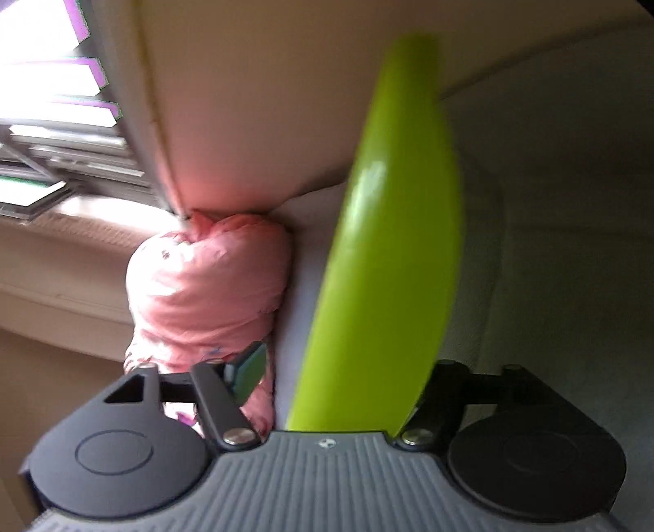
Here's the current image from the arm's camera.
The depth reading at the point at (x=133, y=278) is 23.1 inches.
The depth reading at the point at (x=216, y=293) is 22.8 inches.
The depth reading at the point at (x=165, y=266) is 21.2 inches.
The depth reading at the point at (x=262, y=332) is 27.8 inches.
